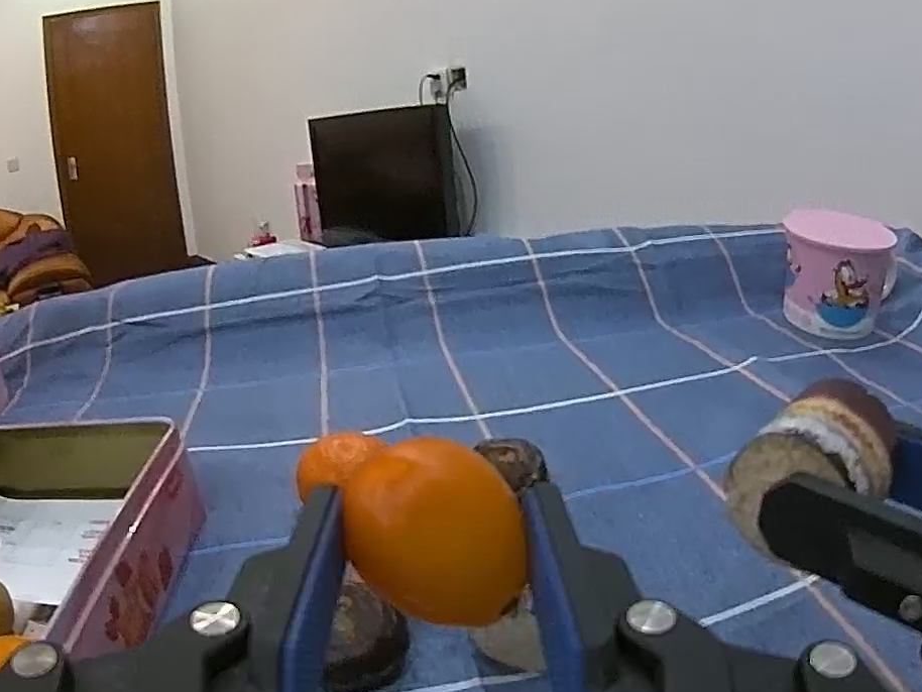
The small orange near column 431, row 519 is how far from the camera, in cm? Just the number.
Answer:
10.6
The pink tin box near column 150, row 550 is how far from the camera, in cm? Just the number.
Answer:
21.5
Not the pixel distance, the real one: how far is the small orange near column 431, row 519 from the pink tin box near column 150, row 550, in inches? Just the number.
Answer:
6.5
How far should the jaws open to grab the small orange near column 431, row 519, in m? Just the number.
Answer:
0.038
